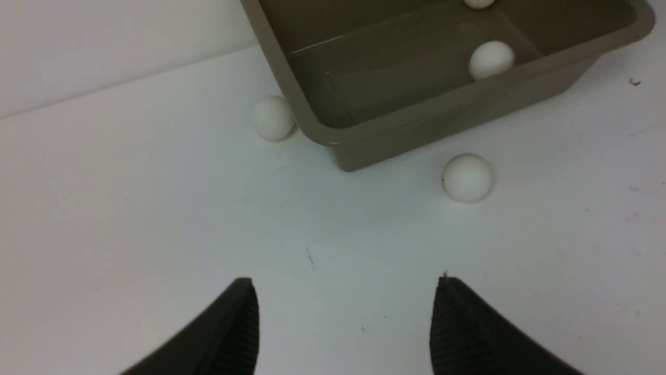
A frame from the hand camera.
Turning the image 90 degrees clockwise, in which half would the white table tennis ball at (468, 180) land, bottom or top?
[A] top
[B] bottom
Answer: B
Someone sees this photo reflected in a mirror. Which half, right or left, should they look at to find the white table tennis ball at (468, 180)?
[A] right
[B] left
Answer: B
